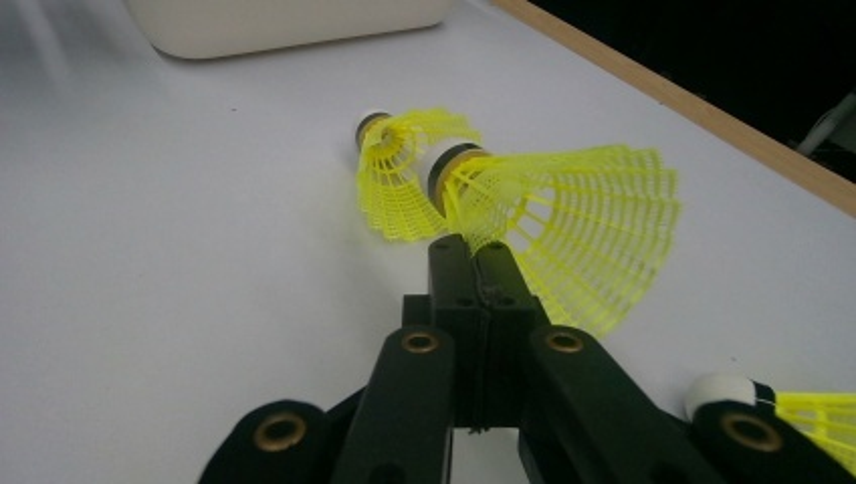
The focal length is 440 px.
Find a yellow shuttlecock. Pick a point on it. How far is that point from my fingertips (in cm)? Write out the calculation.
Where the fingertips would meet: pixel (461, 267), depth ≈ 11.2 cm
Yellow shuttlecock: pixel (396, 136), depth ≈ 21.7 cm
Ahead = object depth − fingertip depth = 21.7 − 11.2 = 10.5 cm
Right of the fingertips ≈ -2.4 cm
Down from the fingertips ≈ -5.9 cm
Total distance = √(ahead² + right² + down²) = √(10.5² + (-2.4)² + (-5.9)²) = 12.3 cm
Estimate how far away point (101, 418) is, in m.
0.14
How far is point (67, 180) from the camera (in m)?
0.21
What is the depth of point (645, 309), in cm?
21.0
